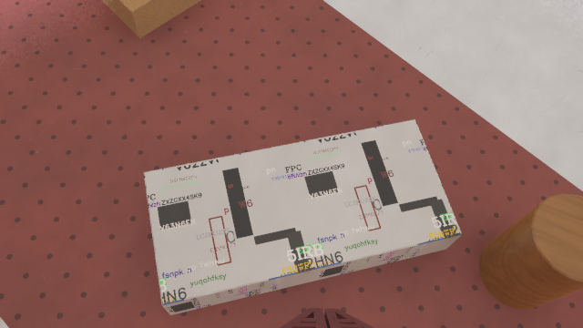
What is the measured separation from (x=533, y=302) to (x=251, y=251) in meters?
0.187

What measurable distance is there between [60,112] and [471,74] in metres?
0.345

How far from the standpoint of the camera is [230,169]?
355 millimetres

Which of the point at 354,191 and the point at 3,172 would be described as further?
the point at 3,172

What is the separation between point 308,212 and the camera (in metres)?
0.344

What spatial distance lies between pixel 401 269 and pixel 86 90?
0.285m

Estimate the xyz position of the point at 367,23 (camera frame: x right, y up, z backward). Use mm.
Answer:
(69, 128, -467)

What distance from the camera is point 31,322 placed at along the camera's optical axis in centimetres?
33.7

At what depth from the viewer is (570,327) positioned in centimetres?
35.5

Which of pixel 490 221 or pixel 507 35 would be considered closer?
pixel 490 221

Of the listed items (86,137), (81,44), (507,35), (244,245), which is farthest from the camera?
(507,35)

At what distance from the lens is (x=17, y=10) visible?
1.479ft

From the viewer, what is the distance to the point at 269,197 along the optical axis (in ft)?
1.140

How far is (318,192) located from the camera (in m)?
0.351

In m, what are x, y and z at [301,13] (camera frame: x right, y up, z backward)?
(0.009, 0.137, -0.467)

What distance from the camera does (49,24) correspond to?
446 millimetres

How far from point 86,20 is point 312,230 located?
28.1 centimetres
